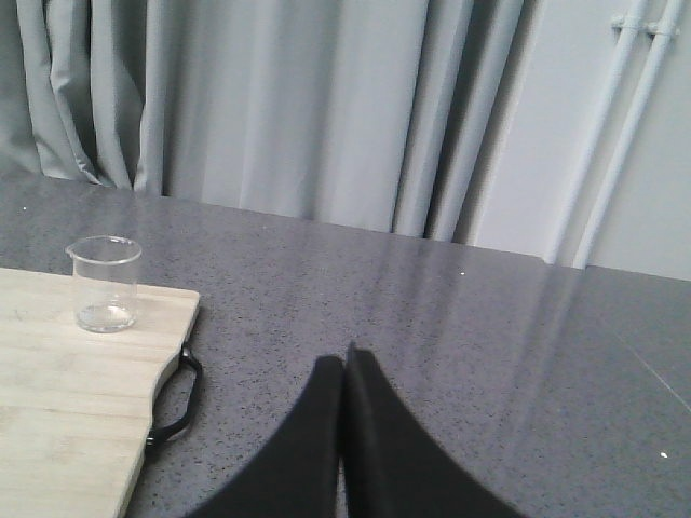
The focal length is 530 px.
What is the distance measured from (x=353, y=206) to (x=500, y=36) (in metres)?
0.307

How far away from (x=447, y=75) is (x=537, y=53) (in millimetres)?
120

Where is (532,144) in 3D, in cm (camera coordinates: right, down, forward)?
(26.0, -14.7, 75.3)

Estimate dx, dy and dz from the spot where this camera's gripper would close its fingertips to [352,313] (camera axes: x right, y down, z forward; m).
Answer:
(0.002, 0.036, 0.425)

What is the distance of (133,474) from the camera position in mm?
289

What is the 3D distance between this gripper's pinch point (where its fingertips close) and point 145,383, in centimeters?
28.3

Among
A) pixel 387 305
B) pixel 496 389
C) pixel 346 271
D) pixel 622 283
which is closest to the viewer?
pixel 496 389

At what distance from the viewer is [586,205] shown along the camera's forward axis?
0.780 m

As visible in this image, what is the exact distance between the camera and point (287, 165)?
769 mm

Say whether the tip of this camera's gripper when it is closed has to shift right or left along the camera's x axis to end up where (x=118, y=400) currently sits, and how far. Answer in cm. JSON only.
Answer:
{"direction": "left", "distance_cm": 14.7}

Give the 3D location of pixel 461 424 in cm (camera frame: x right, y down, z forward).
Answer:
(8.6, 13.6, 40.7)

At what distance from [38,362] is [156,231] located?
0.307 m

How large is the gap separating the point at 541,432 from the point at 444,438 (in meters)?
0.085

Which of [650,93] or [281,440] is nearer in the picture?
[281,440]

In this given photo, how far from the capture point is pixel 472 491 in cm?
6.8

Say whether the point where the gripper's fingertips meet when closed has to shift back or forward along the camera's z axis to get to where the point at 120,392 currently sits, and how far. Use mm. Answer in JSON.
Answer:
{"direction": "forward", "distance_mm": 227}

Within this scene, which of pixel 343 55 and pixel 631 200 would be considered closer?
pixel 343 55

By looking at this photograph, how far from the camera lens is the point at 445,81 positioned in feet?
2.385

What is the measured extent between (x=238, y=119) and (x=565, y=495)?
24.02 inches

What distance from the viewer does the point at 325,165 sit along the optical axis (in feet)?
2.577

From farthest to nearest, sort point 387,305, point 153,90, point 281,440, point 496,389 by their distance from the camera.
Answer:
point 153,90
point 387,305
point 496,389
point 281,440

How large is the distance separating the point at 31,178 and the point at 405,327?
56.7cm

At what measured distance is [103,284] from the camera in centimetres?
39.1

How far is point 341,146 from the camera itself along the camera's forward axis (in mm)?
771

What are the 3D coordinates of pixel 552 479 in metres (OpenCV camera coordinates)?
(0.140, 0.160, 0.368)

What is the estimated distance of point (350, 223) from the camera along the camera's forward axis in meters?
0.807

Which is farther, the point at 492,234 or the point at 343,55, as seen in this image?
the point at 492,234
